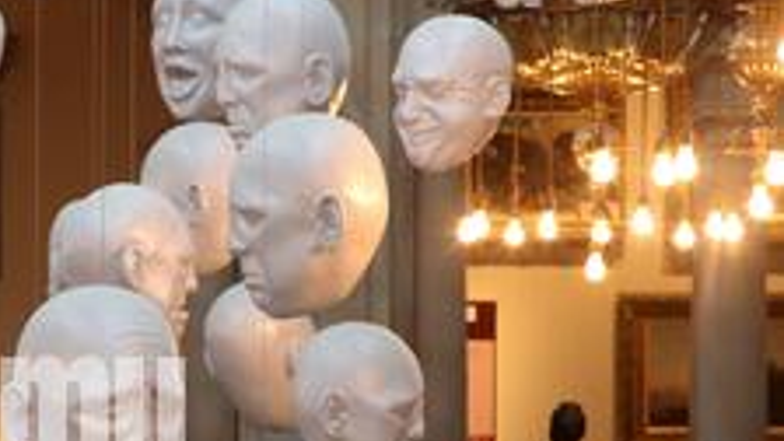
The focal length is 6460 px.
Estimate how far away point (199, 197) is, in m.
16.750
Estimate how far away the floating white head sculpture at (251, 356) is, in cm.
1668.8
